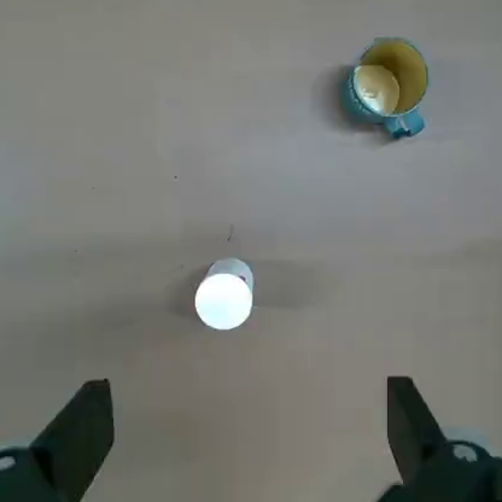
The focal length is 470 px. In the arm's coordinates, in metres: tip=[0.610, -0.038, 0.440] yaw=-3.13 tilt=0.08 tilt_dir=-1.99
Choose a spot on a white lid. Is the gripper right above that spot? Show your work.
White lid: at (225, 297)
Spot straight below the gripper: (261, 247)
Error right in the picture ≈ -0.036 m
Error up in the picture ≈ -0.040 m
Picture right, in the arm's axes = (cos(yaw), sin(yaw)) = (cos(-3.13), sin(-3.13)) = (-1.000, -0.012)
Picture up, in the arm's axes = (-sin(yaw), cos(yaw)) = (0.012, -1.000)
Move = error right · picture right + error up · picture up = -0.036 · (-1.000, -0.012) + (-0.040) · (0.012, -1.000) = (0.036, 0.040) m
New position = tip + move = (0.610, -0.038) + (0.036, 0.040) = (0.646, 0.002) m
Distance to move = √(0.036² + 0.040²) = 0.054 m
Lined up (within 0.02 m)? 0.054 ≥ 0.02, so no
